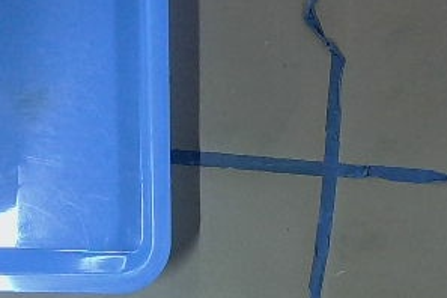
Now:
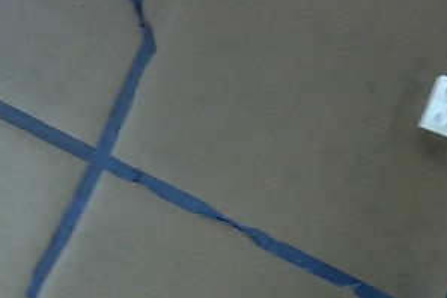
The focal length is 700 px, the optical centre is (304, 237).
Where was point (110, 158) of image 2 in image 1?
[339, 165]
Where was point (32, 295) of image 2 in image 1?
out of view
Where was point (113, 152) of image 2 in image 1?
[340, 159]
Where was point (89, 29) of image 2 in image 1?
[285, 65]
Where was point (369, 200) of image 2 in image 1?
out of view
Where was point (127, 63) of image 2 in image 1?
[326, 81]
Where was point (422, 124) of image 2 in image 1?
out of view
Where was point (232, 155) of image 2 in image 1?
[440, 121]
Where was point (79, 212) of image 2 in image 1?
[329, 221]
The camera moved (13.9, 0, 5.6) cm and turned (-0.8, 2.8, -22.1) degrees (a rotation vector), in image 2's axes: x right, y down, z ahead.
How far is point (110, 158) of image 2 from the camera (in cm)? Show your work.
Match in image 1: (339, 165)
Lens distortion: small
With the camera's turn undone = (339, 165) rotated by (0.8, -2.8, 22.1) degrees = (332, 167)
Shift in x = 332 - 110 = 222 px
Pixels from centre = 332 - 304 = 28 px
Depth = (focal length * move right - pixels from centre * move ahead) / shift = (700 * 13.9 - 28 * 5.6) / 222 = (9730 - 156.8) / 222 = 9573.2 / 222 = 43.1 cm
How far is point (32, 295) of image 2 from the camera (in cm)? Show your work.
Match in image 1: out of view, so can't triangulate
Depth by eye: about 44.6 cm
